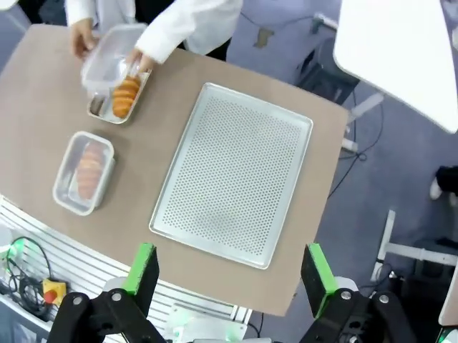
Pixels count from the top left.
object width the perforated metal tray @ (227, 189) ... 12.0 inches
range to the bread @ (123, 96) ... 23.8 inches
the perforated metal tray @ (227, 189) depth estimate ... 25.0 inches
